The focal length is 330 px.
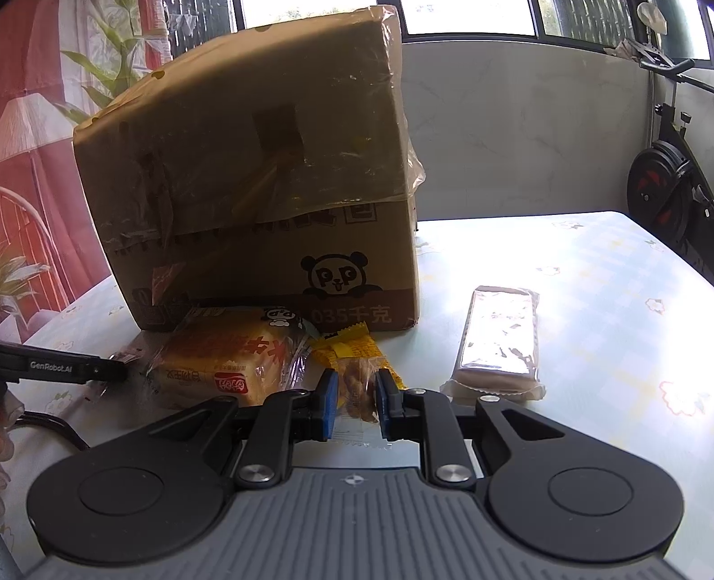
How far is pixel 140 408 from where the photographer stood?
0.201 metres

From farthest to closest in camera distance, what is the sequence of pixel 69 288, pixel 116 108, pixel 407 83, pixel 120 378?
pixel 407 83
pixel 69 288
pixel 120 378
pixel 116 108

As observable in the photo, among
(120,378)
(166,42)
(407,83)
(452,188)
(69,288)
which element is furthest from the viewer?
(452,188)

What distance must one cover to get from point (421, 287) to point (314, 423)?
222 mm

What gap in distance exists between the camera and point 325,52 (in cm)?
15.4

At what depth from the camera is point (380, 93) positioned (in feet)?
0.541

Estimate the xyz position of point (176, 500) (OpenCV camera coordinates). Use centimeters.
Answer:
(-3.1, 3.6, 4.3)

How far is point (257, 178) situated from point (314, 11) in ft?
5.333

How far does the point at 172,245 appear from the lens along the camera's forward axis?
0.788 feet

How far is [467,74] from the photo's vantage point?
46.88 inches

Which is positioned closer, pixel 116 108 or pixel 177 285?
pixel 116 108

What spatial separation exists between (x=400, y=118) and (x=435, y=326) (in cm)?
14.6

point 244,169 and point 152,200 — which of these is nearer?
point 244,169

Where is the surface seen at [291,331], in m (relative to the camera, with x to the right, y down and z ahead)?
(-0.042, 0.026, 0.210)

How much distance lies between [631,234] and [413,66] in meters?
1.253

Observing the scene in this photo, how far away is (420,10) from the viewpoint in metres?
1.158

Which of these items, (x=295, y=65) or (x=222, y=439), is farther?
(x=295, y=65)

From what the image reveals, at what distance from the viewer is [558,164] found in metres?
1.326

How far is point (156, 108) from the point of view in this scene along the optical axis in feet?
0.590

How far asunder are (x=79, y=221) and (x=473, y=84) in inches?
58.93

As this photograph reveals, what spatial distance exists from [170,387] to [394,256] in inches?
6.61

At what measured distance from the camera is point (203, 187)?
20.9 cm

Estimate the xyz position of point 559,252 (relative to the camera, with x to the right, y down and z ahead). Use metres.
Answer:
(0.217, -0.040, 0.312)
